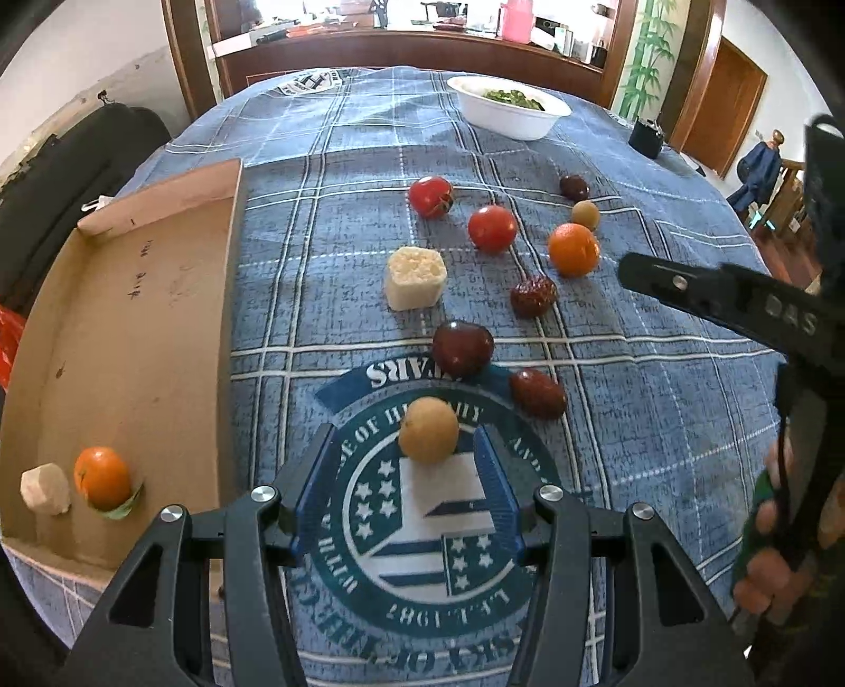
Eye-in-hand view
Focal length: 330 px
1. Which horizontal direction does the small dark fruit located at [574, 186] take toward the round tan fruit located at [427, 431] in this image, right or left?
Left.
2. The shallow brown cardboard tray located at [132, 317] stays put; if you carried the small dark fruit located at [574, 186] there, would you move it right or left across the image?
Left.
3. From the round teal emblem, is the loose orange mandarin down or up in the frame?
Up.
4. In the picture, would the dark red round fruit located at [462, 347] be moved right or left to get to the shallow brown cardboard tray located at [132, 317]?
Left.
